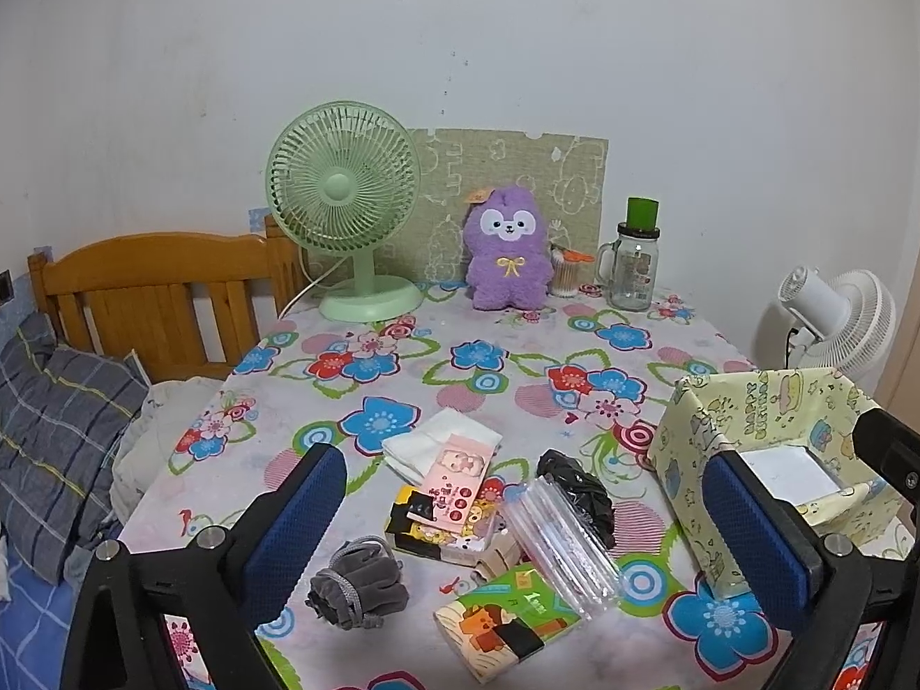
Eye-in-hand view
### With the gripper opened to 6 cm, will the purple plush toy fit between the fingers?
Nope

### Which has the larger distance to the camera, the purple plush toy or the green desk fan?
The purple plush toy

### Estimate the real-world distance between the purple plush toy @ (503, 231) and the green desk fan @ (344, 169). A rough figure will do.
28 cm

